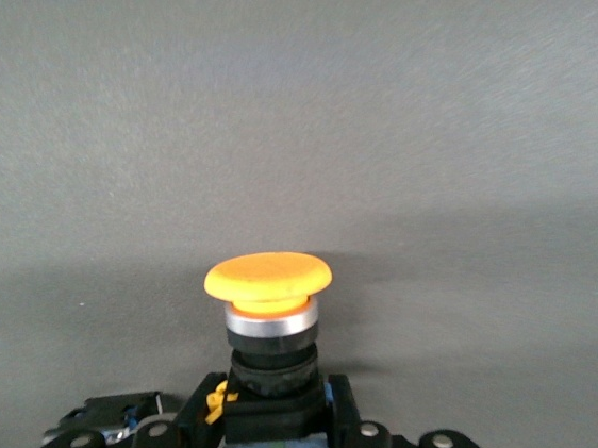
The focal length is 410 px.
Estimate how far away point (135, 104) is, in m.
0.154
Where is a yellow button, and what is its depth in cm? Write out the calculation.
Position in the image: (264, 284)
Edges: (204, 284), (328, 284)
Size in pixels = 328 - 204 = 124 px
True size: about 4.1 cm
Depth = focal length * true size / size in pixels = 410 * 4.1 / 124 = 13.6 cm
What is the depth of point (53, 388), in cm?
17.7
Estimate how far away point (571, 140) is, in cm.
14.8
